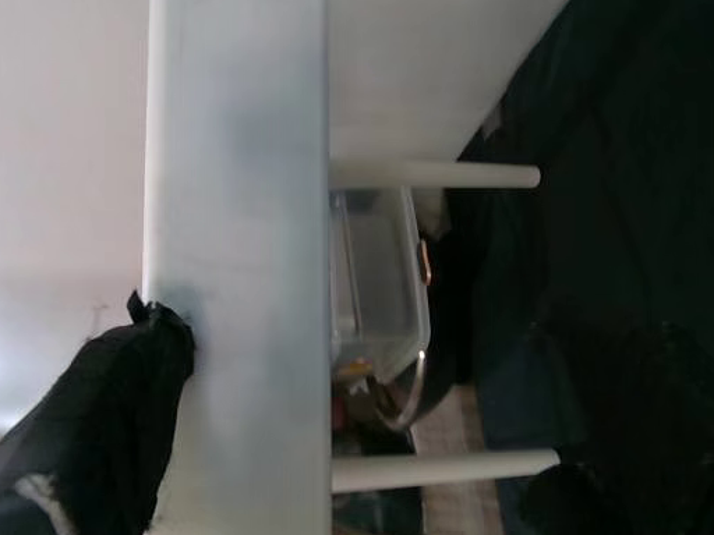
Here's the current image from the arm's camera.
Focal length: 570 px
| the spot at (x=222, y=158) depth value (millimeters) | 100 |
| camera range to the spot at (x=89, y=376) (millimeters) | 70 |
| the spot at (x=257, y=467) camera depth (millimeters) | 97 |
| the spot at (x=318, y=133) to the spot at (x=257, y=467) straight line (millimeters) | 60 |
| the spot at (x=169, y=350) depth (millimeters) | 82 |
